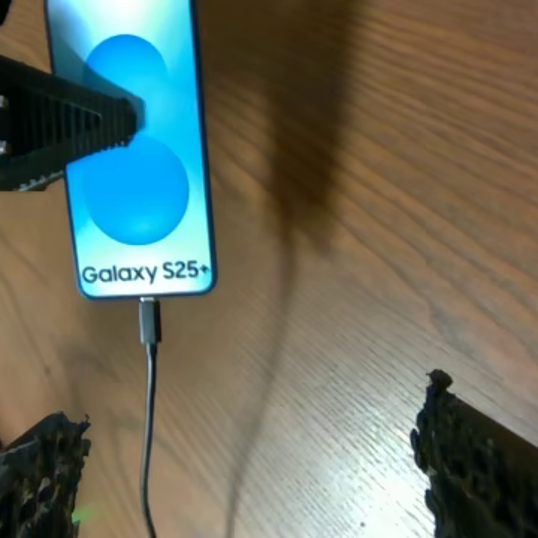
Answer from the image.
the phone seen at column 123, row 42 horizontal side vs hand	Left
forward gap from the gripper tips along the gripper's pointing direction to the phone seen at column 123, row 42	18 cm
